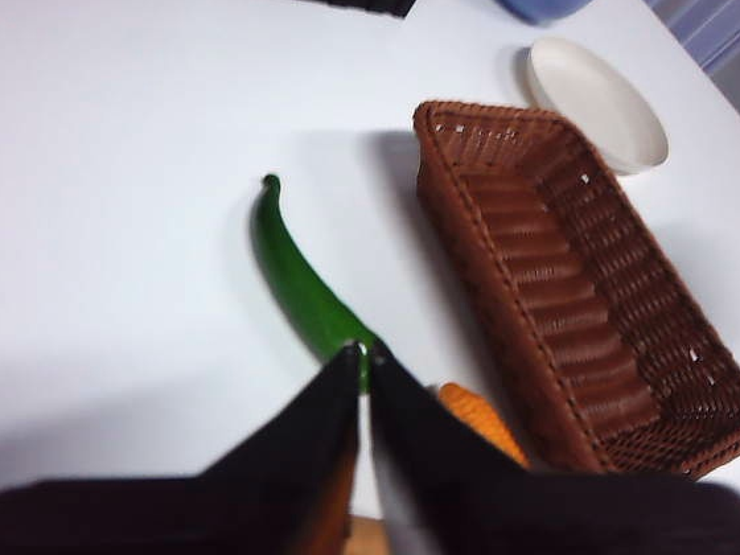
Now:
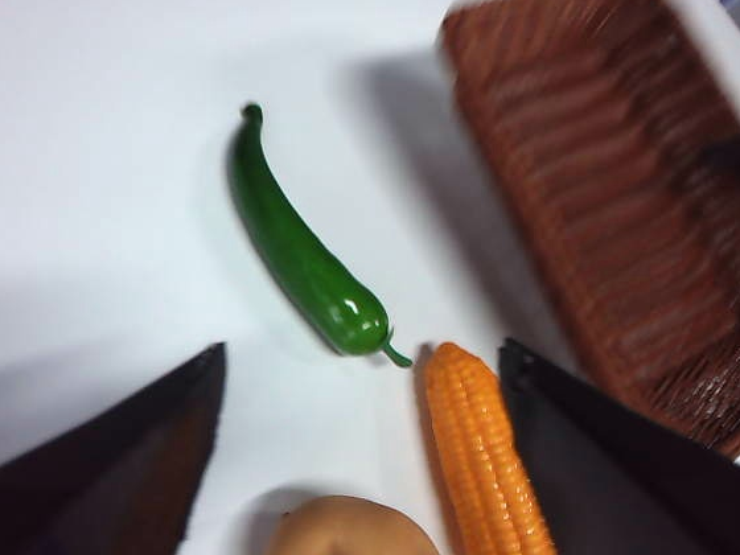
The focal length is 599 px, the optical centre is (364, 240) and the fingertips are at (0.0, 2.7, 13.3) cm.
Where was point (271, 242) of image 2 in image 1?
[289, 293]
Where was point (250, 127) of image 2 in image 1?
[269, 194]
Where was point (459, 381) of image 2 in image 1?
[461, 416]
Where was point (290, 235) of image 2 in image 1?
[306, 288]
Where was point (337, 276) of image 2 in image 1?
[349, 324]
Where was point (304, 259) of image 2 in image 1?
[320, 309]
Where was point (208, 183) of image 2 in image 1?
[233, 241]
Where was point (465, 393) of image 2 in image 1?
[468, 425]
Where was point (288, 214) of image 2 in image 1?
[304, 270]
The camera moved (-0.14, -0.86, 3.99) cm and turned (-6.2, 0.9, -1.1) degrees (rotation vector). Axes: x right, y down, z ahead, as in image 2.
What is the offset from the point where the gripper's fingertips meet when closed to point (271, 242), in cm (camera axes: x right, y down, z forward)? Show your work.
In image 1: (289, 293)
Lens distortion: small
With the camera's turn undone = (289, 293) rotated by (6.2, -0.9, 1.1) degrees = (279, 227)
Shift in y = 227 - 242 = -15 px
Pixels from centre = 227 - 240 = -13 px
Depth = (focal length * move down - pixels from centre * move ahead) / shift = (599 * (-0.86) - (-13) * 3.99) / (-15) = (-515.14 - (-51.87)) / (-15) = -463.27 / (-15) = 30.9 cm
Right of the camera = (x - centre x) * depth / focal length = (271 - 364) * 30.9 / 599 = -4.8 cm
Down from the camera = (y - centre y) * depth / focal length = (242 - 240) * 30.9 / 599 = 0.1 cm
From the fingertips = (right, down, depth) - fingertips = (-4.8, 0.1, 30.9) - (0.0, 2.7, 13.3) = (-4.8, -2.6, 17.6) cm
If I closed now, would that point be between the fingertips? no
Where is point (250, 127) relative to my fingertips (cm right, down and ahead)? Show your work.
In image 1: (269, 194)
Lens distortion: small
With the camera's turn undone = (269, 194) rotated by (6.2, -0.9, 1.1) degrees = (259, 126)
Shift in x = 259 - 250 = 9 px, too small to triangulate
Depth by eye ~ 34.4 cm
Right of the camera = (x - centre x) * depth / focal length = (250 - 364) * 34.4 / 599 = -6.5 cm
Down from the camera = (y - centre y) * depth / focal length = (127 - 240) * 34.4 / 599 = -6.5 cm
From the fingertips = (right, down, depth) - fingertips = (-6.5, -6.5, 34.4) - (0.0, 2.7, 13.3) = (-6.5, -9.2, 21.1) cm
If I closed now, would that point be between the fingertips? no
